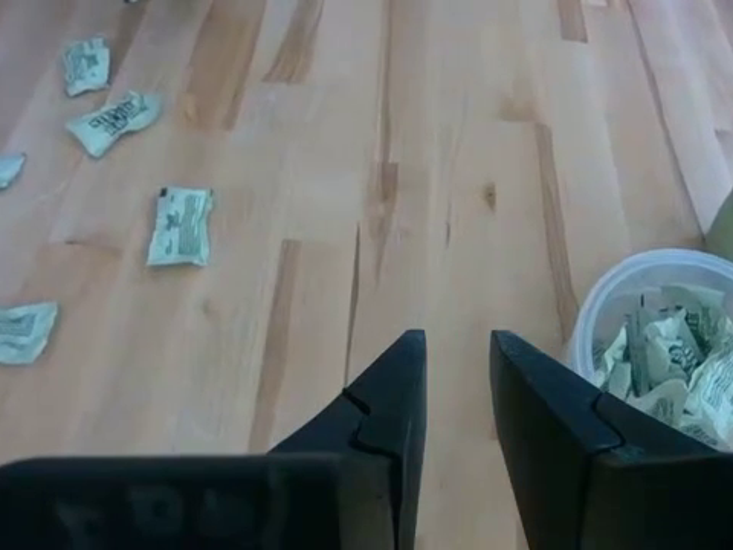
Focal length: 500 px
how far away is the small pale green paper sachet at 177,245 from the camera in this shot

11.2 inches

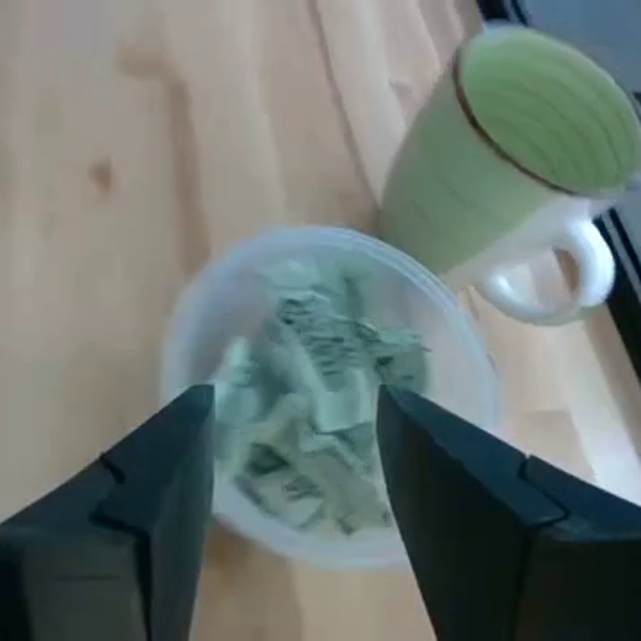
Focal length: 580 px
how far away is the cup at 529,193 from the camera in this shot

8.3 inches

